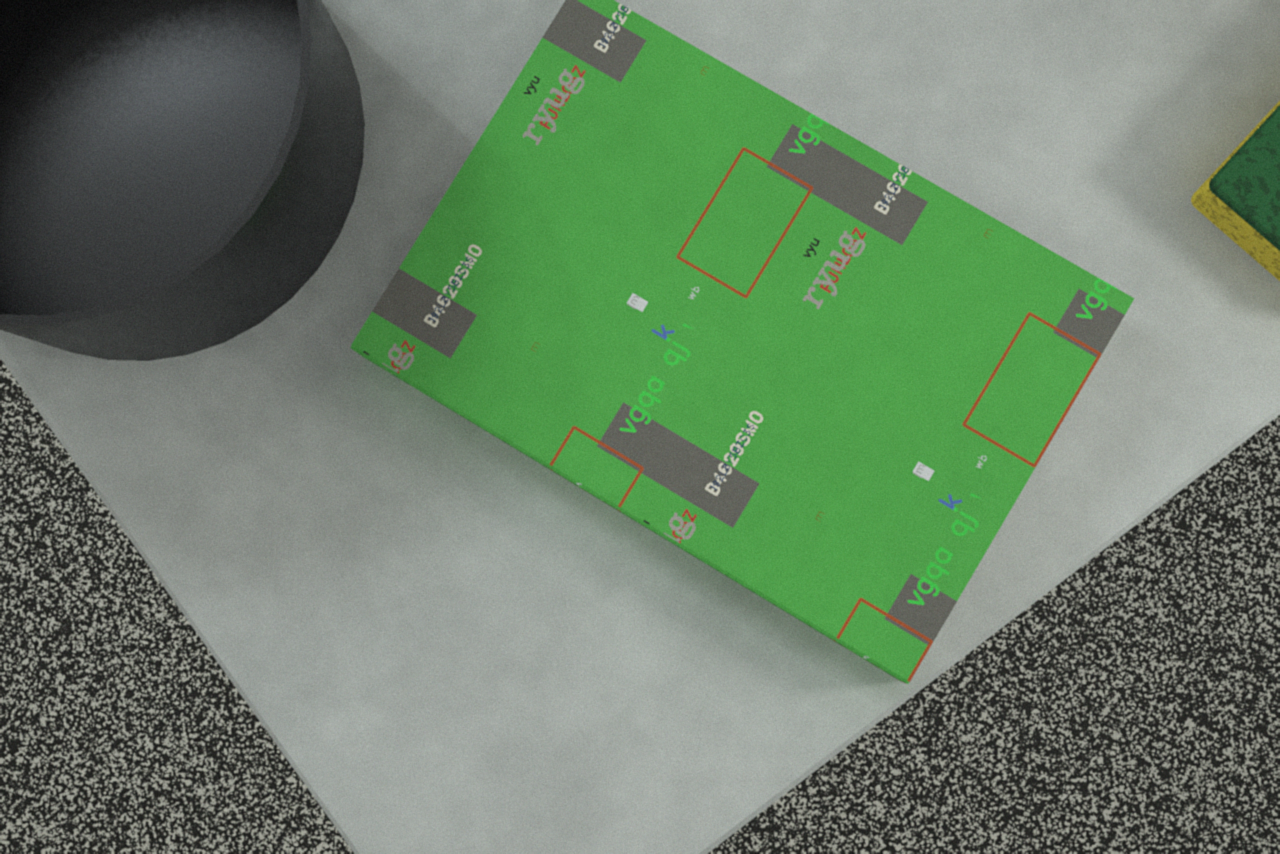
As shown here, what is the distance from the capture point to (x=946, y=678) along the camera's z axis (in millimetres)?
1320

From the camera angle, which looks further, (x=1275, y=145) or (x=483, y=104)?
(x=483, y=104)

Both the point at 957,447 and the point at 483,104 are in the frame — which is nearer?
the point at 957,447

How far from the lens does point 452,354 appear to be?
1.922ft

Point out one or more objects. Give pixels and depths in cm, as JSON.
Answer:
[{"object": "book", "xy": [743, 330], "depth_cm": 58.3}]

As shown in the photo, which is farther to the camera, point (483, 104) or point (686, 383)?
point (483, 104)

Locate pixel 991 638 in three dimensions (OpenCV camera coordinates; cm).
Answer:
(27.3, 16.4, 132.1)

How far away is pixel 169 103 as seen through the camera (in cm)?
62.0

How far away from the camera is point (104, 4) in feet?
2.050

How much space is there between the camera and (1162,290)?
60.3cm

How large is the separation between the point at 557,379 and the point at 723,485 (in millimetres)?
68

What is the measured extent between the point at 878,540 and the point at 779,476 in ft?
0.130

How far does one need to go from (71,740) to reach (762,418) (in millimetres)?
940

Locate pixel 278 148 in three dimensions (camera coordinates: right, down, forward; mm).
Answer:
(-131, -101, 617)

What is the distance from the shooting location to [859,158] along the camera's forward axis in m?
0.587

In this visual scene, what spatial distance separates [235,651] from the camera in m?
0.602

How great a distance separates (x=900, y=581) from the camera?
1.876 feet

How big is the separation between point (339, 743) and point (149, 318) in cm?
16.4
